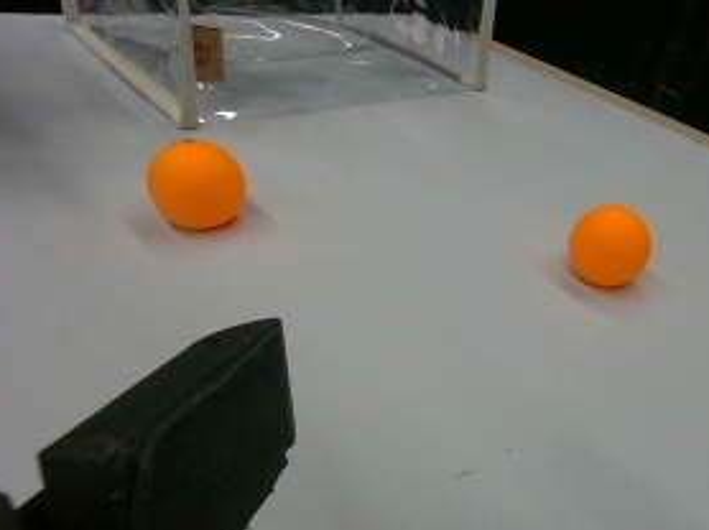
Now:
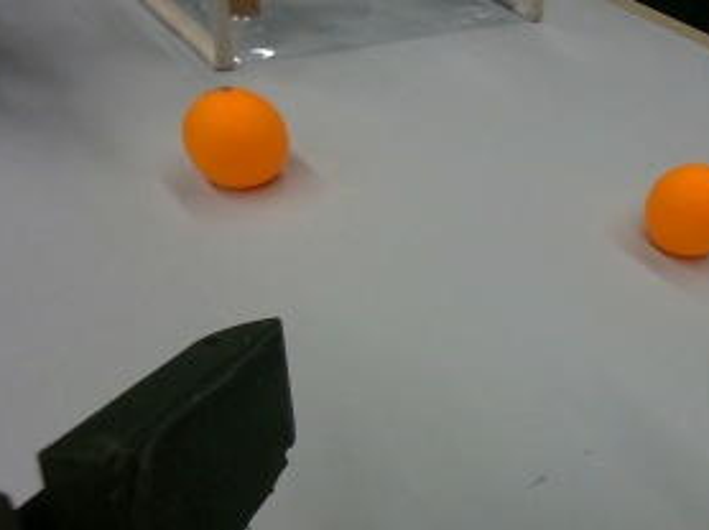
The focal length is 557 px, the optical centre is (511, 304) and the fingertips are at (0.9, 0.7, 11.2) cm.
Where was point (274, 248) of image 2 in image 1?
[228, 280]
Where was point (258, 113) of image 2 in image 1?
[218, 162]
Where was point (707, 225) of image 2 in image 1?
[622, 258]
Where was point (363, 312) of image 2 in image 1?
[308, 333]
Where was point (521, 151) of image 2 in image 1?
[460, 199]
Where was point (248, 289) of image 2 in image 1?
[203, 315]
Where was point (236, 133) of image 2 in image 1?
[197, 179]
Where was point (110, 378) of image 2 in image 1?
[67, 392]
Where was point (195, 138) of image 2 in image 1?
[158, 183]
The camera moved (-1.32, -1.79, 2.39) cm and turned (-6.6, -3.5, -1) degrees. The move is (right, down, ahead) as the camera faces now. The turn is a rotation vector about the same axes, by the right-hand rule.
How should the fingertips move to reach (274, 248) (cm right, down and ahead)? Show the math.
Match in image 1: (228, 280)
Lens distortion: small
Without the rotation = (228, 280) rotated by (6.6, 3.5, 1) degrees = (268, 212)
Shift in y = 212 − 248 = -36 px
Pixels from centre = 212 − 304 = -92 px
Depth = (focal length × move down − pixels from centre × move ahead) / shift = (557 × (-1.79) − (-92) × 2.39) / (-36) = (-997.03 − (-219.88)) / (-36) = -777.15 / (-36) = 21.6 cm
Right of the camera = (x − centre x) × depth / focal length = (274 − 511) × 21.6 / 557 = -9.2 cm
Down from the camera = (y − centre y) × depth / focal length = (248 − 304) × 21.6 / 557 = -2.2 cm
From the fingertips = (right, down, depth) − fingertips = (-9.2, -2.2, 21.6) − (0.9, 0.7, 11.2) = (-10.1, -2.9, 10.4) cm
If I closed now, would that point be between the fingertips? no
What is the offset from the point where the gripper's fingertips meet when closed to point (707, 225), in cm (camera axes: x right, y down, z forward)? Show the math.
Match in image 1: (622, 258)
Lens distortion: small
Without the rotation = (622, 258) rotated by (6.6, 3.5, 1) degrees = (661, 194)
Shift in x = 661 − 707 = -46 px
Pixels from centre = 661 − 511 = 150 px
Depth = (focal length × move right − pixels from centre × move ahead) / shift = (557 × (-1.32) − 150 × 2.39) / (-46) = (-735.24 − 358.5) / (-46) = -1093.74 / (-46) = 23.8 cm
Right of the camera = (x − centre x) × depth / focal length = (707 − 511) × 23.8 / 557 = 8.4 cm
Down from the camera = (y − centre y) × depth / focal length = (225 − 304) × 23.8 / 557 = -3.4 cm
From the fingertips = (right, down, depth) − fingertips = (8.4, -3.4, 23.8) − (0.9, 0.7, 11.2) = (7.5, -4.1, 12.6) cm
If I closed now, would that point be between the fingertips? no
